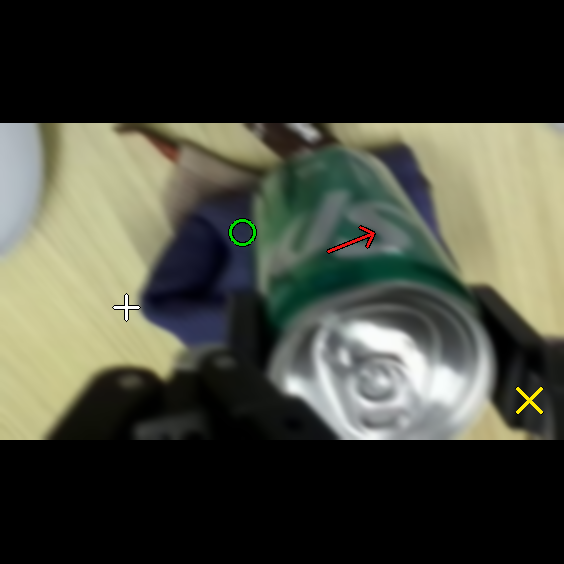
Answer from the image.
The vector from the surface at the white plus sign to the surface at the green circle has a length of 14 cm.
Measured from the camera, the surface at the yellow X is 13 cm away.
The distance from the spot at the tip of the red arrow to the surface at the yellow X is 5 cm.
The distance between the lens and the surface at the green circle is 37 cm.
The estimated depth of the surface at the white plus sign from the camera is 47 cm.
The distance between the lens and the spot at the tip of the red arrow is 16 cm.
